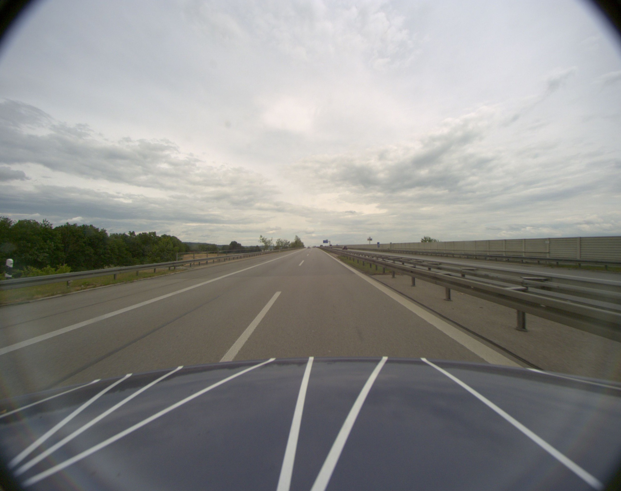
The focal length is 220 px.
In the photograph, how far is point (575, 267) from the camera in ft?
50.5

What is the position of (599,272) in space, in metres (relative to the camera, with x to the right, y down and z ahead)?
(18.12, 1.57, 13.73)

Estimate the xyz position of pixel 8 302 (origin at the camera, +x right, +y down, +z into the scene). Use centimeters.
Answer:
(-974, 175, 702)

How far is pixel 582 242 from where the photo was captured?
50.9ft

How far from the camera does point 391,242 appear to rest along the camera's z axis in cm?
5529

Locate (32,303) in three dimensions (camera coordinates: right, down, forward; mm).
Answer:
(-9099, 1823, 7118)

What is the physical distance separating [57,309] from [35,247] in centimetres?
8459

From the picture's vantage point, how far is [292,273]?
43.7ft

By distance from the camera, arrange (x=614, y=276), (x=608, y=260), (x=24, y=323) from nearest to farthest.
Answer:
(x=24, y=323) < (x=614, y=276) < (x=608, y=260)

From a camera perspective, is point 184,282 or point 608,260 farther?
point 608,260

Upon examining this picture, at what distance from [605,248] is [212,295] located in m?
23.9

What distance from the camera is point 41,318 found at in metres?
5.65

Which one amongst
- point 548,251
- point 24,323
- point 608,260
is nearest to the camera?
point 24,323

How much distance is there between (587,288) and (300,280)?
11434 mm

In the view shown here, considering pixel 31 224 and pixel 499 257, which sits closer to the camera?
pixel 499 257

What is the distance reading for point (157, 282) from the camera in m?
11.2

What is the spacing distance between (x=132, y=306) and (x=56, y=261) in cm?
8959

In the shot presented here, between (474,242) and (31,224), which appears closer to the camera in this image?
(474,242)

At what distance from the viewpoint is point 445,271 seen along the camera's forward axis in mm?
7580

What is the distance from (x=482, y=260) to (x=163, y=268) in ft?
100

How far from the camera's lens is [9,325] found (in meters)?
5.12

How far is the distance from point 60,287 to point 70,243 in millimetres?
89328

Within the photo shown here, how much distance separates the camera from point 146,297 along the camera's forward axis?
7.76 m
